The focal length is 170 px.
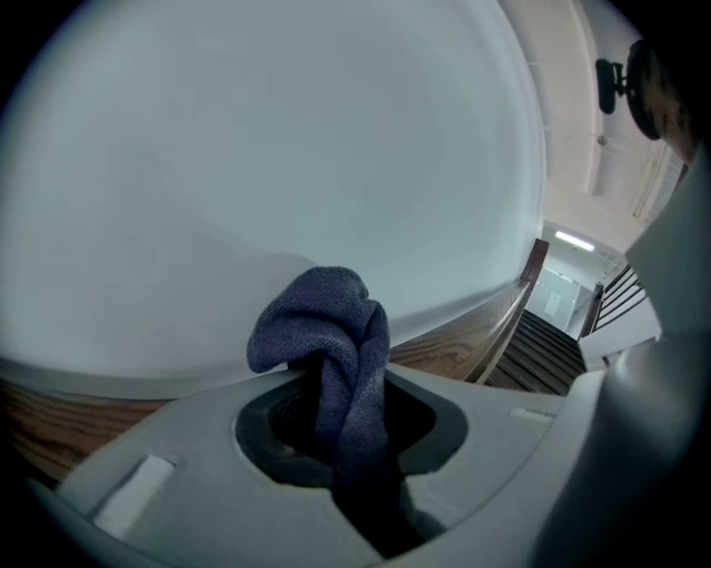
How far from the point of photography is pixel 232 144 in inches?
2.89

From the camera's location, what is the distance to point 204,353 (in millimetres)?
101
